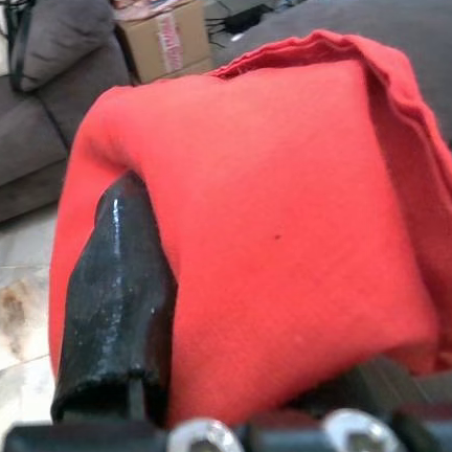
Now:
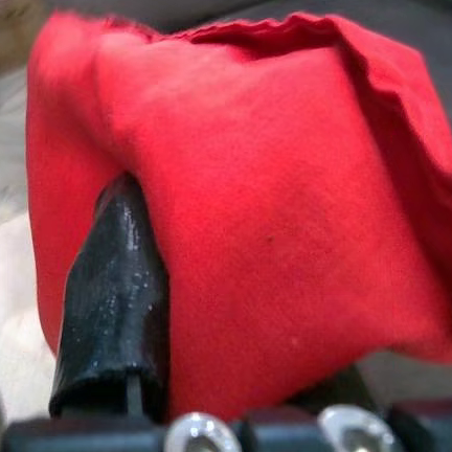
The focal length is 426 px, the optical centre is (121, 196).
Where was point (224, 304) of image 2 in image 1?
moved
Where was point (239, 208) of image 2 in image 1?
moved
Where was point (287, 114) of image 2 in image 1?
moved
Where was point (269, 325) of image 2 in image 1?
moved
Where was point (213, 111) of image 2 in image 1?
moved
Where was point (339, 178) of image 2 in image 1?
moved
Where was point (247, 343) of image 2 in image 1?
moved
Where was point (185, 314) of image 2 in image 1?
moved
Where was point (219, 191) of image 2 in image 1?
moved
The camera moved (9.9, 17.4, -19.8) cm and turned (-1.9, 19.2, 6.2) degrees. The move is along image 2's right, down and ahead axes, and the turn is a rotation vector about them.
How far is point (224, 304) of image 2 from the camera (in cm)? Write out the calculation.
Same point in image 1: it moved, so can't triangulate
Depth ≈ 5.5 cm
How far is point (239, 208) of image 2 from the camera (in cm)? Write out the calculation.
Same point in image 1: it moved, so can't triangulate
Depth ≈ 5.7 cm
